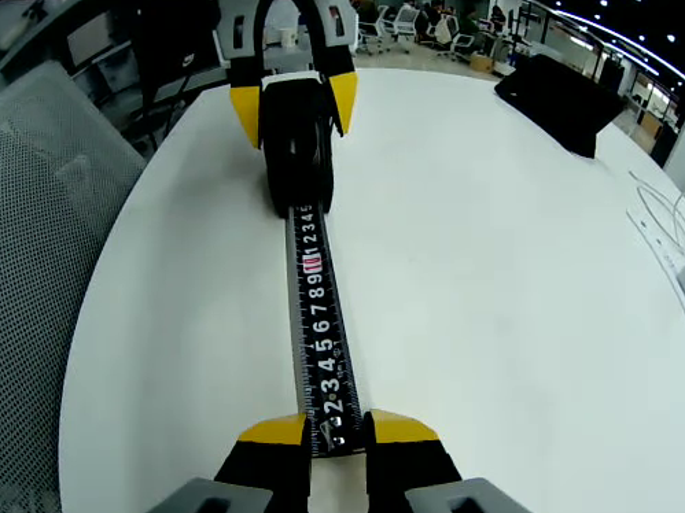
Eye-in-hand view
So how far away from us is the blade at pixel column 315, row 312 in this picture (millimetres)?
145 mm
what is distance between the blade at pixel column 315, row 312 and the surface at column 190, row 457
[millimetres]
100 mm
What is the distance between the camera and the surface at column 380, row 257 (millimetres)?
182 mm
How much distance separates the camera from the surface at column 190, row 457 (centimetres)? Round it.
10 cm
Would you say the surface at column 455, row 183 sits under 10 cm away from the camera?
no
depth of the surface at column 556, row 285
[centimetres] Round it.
17 cm
